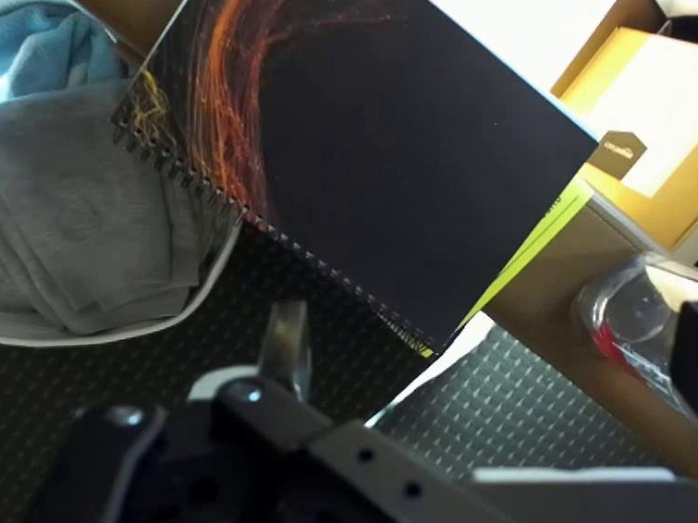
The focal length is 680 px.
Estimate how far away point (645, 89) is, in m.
0.584
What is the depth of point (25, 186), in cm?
72.5
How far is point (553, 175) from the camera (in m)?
0.375
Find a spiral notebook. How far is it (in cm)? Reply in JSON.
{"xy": [321, 102], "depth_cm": 35.6}
